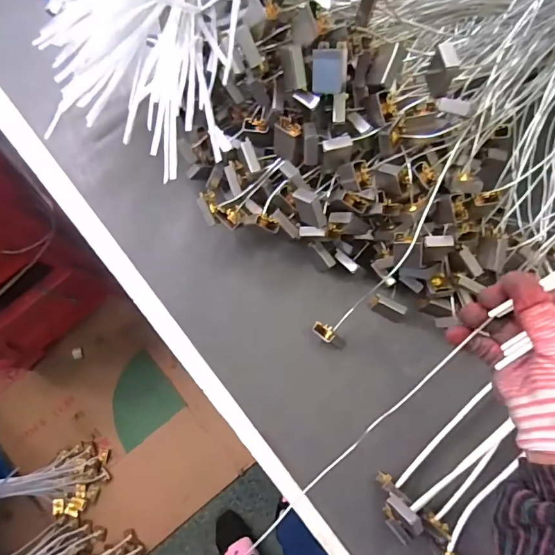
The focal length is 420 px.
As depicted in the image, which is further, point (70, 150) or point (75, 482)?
point (75, 482)

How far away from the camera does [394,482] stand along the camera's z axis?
1.453ft

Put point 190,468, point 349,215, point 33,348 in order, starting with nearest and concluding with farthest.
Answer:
point 349,215 → point 33,348 → point 190,468

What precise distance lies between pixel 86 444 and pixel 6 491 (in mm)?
316

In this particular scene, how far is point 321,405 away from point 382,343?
0.333ft

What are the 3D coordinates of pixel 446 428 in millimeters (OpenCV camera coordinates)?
(181, 165, 450)

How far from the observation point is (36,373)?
1.137m

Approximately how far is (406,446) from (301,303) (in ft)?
0.646

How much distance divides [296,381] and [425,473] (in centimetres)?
16.7

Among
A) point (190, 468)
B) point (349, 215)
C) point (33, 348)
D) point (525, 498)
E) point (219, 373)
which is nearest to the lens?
point (525, 498)

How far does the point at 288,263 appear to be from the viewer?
19.49 inches

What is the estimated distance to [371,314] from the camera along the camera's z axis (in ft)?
1.600

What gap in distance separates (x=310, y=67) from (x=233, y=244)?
0.201m

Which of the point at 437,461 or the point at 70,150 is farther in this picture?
the point at 70,150

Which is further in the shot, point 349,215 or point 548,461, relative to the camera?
point 349,215

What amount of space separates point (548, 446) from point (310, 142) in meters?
0.300

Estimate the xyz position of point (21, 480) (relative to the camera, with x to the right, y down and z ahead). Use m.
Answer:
(-0.525, 0.418, 0.799)

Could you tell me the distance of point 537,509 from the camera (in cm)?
28.2

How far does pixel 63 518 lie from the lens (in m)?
1.028

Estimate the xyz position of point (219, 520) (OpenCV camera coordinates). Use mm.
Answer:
(-157, 653, 1067)

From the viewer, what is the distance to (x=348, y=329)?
1.573ft

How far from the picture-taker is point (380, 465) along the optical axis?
456mm

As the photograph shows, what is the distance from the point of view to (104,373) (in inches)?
44.45
